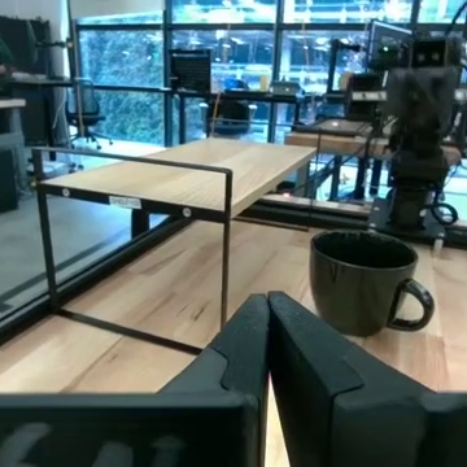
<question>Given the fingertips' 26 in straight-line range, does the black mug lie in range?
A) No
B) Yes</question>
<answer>B)</answer>
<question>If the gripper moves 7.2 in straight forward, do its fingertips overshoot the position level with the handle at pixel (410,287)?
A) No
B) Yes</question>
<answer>A)</answer>
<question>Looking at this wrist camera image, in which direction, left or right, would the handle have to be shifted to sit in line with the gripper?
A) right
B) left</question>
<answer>B)</answer>
